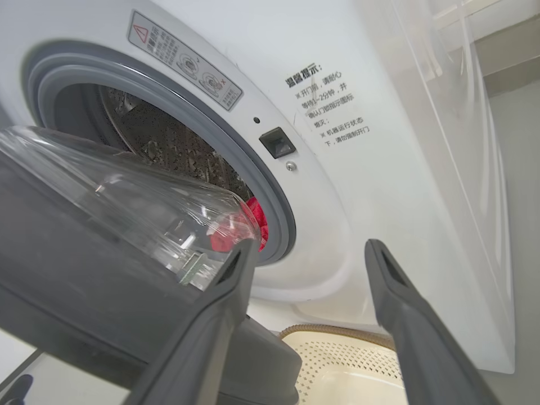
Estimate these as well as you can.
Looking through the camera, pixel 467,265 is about 21 centimeters away.
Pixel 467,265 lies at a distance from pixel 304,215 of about 15 centimeters.
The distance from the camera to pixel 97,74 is 23 centimeters.
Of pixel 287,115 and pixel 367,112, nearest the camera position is pixel 367,112.
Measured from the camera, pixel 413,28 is 16 centimeters away.
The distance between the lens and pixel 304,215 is 28 centimeters.
